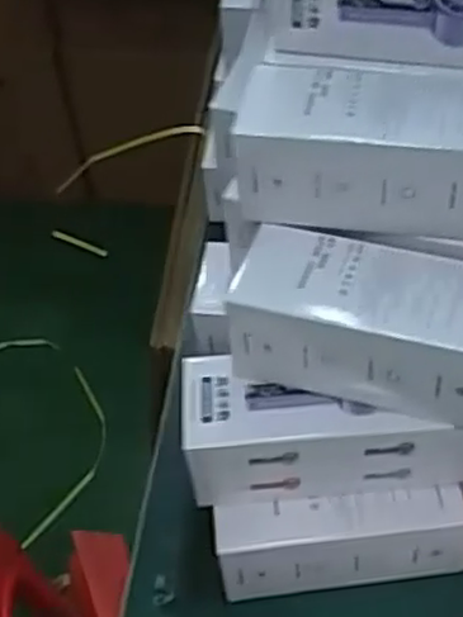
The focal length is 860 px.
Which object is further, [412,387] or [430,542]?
[430,542]

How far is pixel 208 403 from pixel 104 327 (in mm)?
1226

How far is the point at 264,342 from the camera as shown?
52.3cm

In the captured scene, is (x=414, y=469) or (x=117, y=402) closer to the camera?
(x=414, y=469)

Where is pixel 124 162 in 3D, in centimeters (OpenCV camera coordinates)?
(-22.2, -30.5, 180.4)

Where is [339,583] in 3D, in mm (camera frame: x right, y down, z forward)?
(74, 188, 587)

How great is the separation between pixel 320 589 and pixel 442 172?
30.1 centimetres

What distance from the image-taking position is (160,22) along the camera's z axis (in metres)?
1.709

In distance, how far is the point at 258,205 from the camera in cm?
53.4

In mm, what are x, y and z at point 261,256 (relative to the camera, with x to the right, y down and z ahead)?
(19, -32, 532)

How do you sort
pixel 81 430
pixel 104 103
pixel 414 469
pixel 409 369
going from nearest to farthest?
pixel 409 369 < pixel 414 469 < pixel 81 430 < pixel 104 103

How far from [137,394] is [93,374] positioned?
0.101 meters

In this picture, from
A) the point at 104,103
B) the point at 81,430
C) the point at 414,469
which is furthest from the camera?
the point at 104,103

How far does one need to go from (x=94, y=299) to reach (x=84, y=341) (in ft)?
0.315

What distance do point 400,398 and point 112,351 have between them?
1257 mm

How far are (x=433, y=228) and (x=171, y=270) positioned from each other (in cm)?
36.4

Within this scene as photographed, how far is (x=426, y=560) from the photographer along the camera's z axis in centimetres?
56.9

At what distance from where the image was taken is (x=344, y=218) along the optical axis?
1.716 feet

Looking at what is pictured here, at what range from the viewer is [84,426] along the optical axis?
167.2 cm

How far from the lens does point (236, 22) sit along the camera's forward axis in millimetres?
742

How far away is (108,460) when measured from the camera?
63.98 inches

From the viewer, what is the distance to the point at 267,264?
20.64 inches

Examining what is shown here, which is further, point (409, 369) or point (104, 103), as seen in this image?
point (104, 103)
